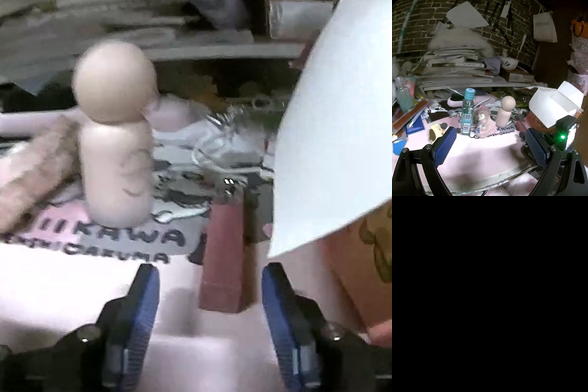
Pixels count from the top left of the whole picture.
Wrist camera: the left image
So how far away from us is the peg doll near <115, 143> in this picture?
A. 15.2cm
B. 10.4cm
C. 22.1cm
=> A
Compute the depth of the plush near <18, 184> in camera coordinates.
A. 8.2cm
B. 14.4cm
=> B
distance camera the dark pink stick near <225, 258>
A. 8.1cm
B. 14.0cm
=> B
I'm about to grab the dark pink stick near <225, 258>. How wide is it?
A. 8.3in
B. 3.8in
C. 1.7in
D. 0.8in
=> D
